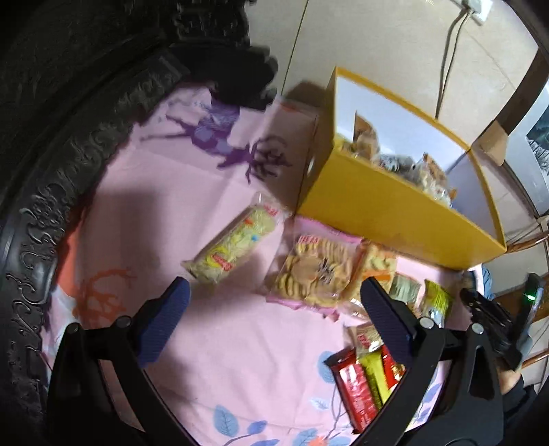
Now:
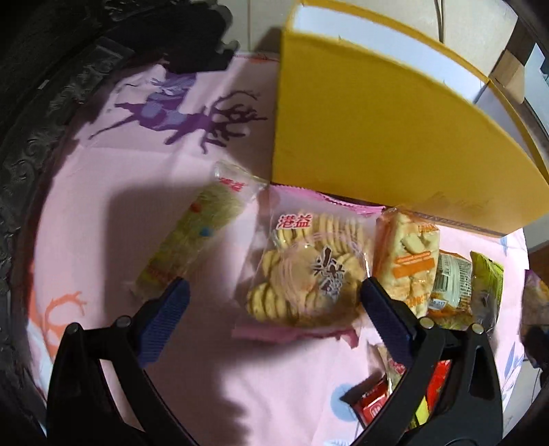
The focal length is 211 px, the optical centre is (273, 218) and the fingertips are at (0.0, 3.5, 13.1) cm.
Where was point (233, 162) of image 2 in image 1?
[269, 194]
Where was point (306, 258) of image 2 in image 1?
[313, 262]
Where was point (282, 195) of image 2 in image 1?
[303, 222]
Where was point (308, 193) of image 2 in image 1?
[318, 223]
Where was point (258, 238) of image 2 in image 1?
[282, 248]
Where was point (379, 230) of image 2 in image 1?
[357, 253]
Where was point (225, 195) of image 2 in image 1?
[267, 217]
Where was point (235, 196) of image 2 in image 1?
[272, 218]
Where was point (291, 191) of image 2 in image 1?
[308, 220]
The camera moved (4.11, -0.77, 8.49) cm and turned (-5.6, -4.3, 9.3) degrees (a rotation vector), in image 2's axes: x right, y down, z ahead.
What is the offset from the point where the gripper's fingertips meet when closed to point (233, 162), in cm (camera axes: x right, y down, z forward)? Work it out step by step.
In image 1: (269, 194)
Lens distortion: small
Corrected for the turn = (269, 194) rotated by (5.6, 4.3, -9.3) degrees = (279, 173)
Parallax in x = 279 − 233 = 46 px
Pixels from centre = 279 − 273 = 6 px
Depth = (focal length × move right − pixels from centre × move ahead) ÷ parallax = (211 × 4.11 − 6 × 8.49) ÷ 46 = (867.21 − 50.94) ÷ 46 = 816.27 ÷ 46 = 17.7 cm
Right of the camera ≈ -3.5 cm
Down from the camera ≈ -4.9 cm
Offset = (right, down, depth) − fingertips = (-3.5, -4.9, 17.7) − (0.0, 3.5, 13.1) = (-3.5, -8.4, 4.6) cm
Between the fingers? no
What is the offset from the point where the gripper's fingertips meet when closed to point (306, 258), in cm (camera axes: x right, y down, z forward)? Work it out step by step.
In image 1: (313, 262)
Lens distortion: small
Corrected for the turn = (313, 262) rotated by (5.6, 4.3, -9.3) degrees = (334, 233)
Parallax in x = 334 − 306 = 28 px
Pixels from centre = 334 − 273 = 61 px
Depth = (focal length × move right − pixels from centre × move ahead) ÷ parallax = (211 × 4.11 − 61 × 8.49) ÷ 28 = (867.21 − 517.89) ÷ 28 = 349.32 ÷ 28 = 12.5 cm
Right of the camera = (x − centre x) × depth ÷ focal length = (306 − 273) × 12.5 ÷ 211 = 2.0 cm
Down from the camera = (y − centre y) × depth ÷ focal length = (258 − 218) × 12.5 ÷ 211 = 2.4 cm
Offset = (right, down, depth) − fingertips = (2.0, 2.4, 12.5) − (0.0, 3.5, 13.1) = (2.0, -1.1, -0.6) cm
Between the fingers? maybe
